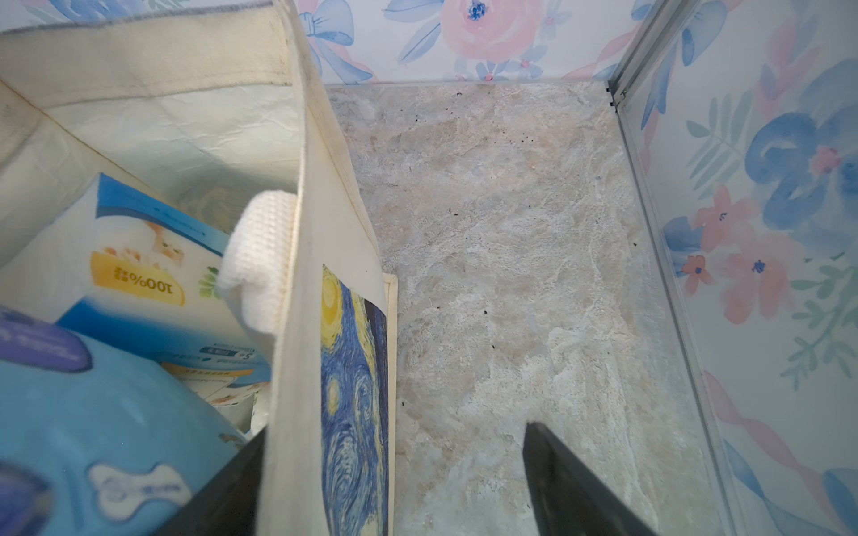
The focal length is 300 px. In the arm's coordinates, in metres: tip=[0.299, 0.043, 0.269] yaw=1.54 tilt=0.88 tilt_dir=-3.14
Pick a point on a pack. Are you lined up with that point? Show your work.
Pack: at (139, 232)
Where the gripper would land if lowered vertically: (421, 418)
Offset right in the image: about -0.116 m
Offset up in the image: about 0.071 m
Image right, in the arm's axes = (cos(yaw), sin(yaw)) = (cos(1.54), sin(1.54)) = (0.031, 1.000)
Image up, in the arm's axes = (-sin(yaw), cos(yaw)) = (-1.000, 0.031)
Move = offset right * image right + offset up * image up = -0.116 * (0.031, 1.000) + 0.071 * (-1.000, 0.031) = (-0.075, -0.114) m
New position = tip + move = (0.299, 0.043) + (-0.075, -0.114) = (0.224, -0.071) m
Length of the move = sqrt((-0.075)^2 + (-0.114)^2) = 0.136 m
Lined up (within 0.02 m)? 0.136 >= 0.02, so no
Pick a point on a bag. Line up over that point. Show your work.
Bag: at (153, 69)
Where the gripper would land if lowered vertically: (421, 418)
Offset right in the image: about -0.117 m
Offset up in the image: about 0.139 m
Image right, in the arm's axes = (cos(yaw), sin(yaw)) = (cos(1.54), sin(1.54)) = (0.031, 1.000)
Image up, in the arm's axes = (-sin(yaw), cos(yaw)) = (-1.000, 0.031)
Move = offset right * image right + offset up * image up = -0.117 * (0.031, 1.000) + 0.139 * (-1.000, 0.031) = (-0.143, -0.113) m
New position = tip + move = (0.299, 0.043) + (-0.143, -0.113) = (0.156, -0.070) m
Length of the move = sqrt((-0.143)^2 + (-0.113)^2) = 0.182 m
Lined up already (within 0.02 m)? 0.182 >= 0.02, so no
